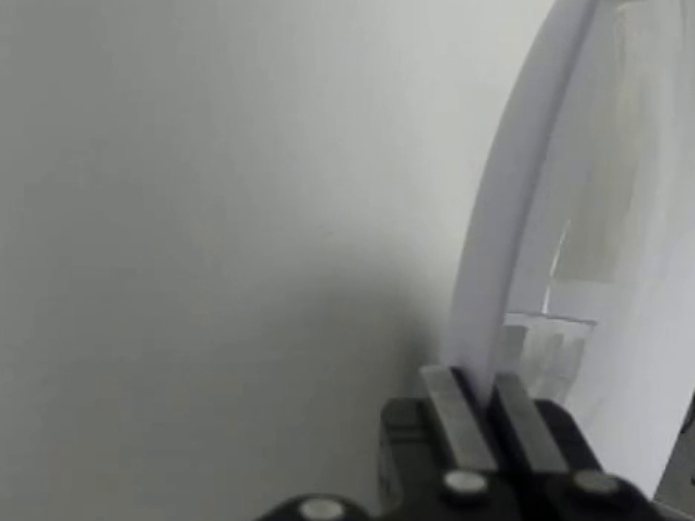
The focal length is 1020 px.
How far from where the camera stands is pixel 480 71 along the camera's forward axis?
16.42 inches

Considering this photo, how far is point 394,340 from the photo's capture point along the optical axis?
1.386 ft

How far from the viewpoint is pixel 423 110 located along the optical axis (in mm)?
391

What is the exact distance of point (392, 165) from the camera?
38.5cm

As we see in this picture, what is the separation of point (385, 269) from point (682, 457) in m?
0.132

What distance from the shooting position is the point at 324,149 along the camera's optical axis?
349 millimetres

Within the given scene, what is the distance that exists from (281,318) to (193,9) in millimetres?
117

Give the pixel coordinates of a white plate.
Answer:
(677, 92)

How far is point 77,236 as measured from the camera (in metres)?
0.273

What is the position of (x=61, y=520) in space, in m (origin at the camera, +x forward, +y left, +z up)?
(0.297, 0.086, -0.078)

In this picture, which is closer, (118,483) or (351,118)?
(118,483)

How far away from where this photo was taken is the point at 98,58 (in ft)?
0.864

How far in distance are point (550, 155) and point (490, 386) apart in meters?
0.041

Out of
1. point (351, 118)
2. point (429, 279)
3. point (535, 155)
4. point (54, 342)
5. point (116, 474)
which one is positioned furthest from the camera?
point (429, 279)

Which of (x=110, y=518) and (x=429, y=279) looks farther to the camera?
(x=429, y=279)

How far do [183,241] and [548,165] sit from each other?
154 mm

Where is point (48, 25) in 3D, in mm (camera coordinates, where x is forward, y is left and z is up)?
(248, 74, 58)

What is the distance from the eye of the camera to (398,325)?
1.383ft
